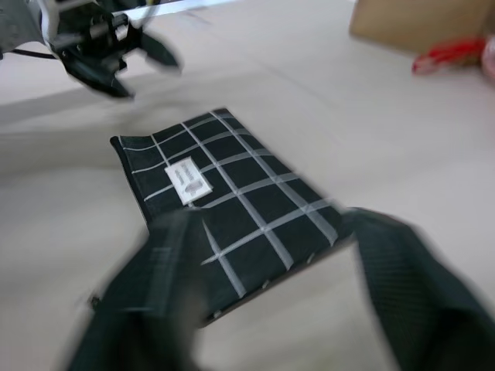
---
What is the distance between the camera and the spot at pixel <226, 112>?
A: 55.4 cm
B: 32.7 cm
B

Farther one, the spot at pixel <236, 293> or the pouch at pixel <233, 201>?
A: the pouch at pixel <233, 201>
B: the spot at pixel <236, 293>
A

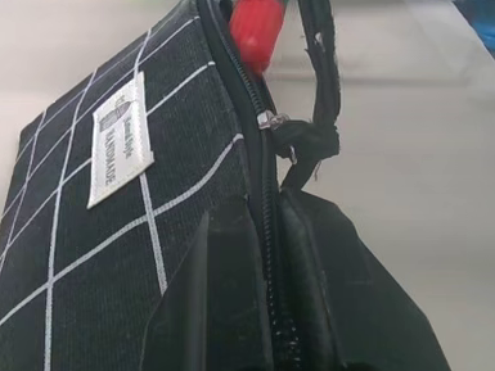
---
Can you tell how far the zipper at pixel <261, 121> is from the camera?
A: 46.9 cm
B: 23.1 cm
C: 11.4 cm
C

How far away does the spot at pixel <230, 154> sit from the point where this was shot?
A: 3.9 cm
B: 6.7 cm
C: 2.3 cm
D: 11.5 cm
D

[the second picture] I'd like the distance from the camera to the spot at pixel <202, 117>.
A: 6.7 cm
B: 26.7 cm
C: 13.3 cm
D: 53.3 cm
C

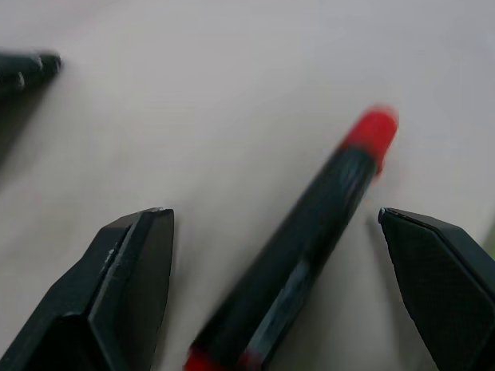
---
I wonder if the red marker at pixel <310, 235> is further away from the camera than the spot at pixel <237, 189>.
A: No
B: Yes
A

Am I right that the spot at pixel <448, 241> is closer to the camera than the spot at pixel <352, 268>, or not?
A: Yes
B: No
A

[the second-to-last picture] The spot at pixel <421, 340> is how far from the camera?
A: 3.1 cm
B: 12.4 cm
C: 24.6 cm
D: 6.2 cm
D

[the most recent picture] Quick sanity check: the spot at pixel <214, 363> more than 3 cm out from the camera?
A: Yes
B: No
A

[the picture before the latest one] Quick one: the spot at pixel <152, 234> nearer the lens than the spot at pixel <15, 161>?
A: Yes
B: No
A

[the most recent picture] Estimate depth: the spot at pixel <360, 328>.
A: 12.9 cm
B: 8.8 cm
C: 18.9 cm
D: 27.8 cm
B

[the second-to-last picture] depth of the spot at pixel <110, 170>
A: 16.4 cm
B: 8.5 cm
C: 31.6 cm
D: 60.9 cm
A

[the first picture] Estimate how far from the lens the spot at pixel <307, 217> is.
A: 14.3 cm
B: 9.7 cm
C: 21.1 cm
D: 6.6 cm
C

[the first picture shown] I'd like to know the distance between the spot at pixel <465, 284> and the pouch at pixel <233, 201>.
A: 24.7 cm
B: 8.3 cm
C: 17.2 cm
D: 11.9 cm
C

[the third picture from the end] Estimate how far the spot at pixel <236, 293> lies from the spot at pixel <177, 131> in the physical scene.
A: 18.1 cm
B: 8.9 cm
A

